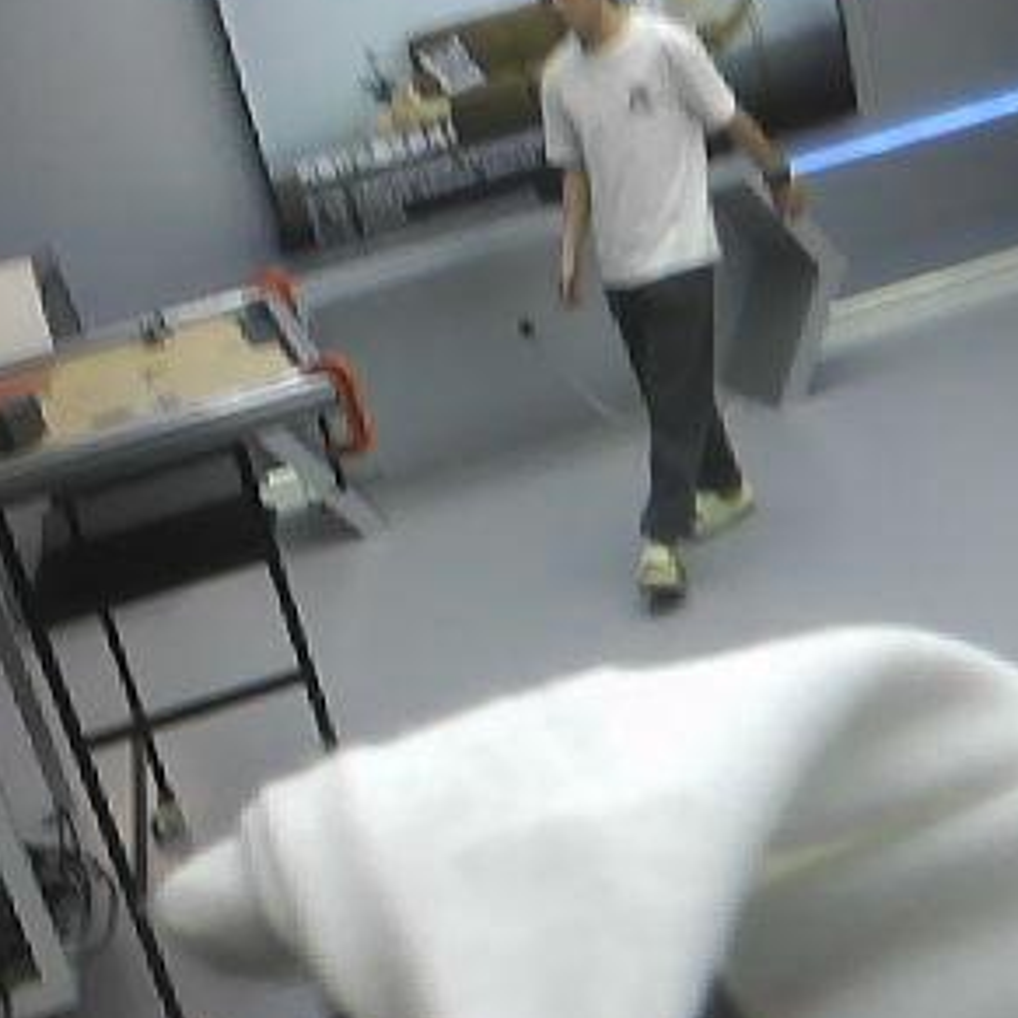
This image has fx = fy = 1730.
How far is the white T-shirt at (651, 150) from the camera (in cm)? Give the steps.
Physical size ≈ 55.4 cm
Edges: (605, 46), (701, 264)
Size in the image = √((701 − 605)² + (264 − 46)²) = 238 px
Depth = focal length × physical size / size in the image = 1730 × 55.4 / 238 = 402.7 cm
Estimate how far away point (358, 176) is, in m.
5.07
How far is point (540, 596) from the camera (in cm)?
445.9
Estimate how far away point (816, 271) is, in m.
5.17
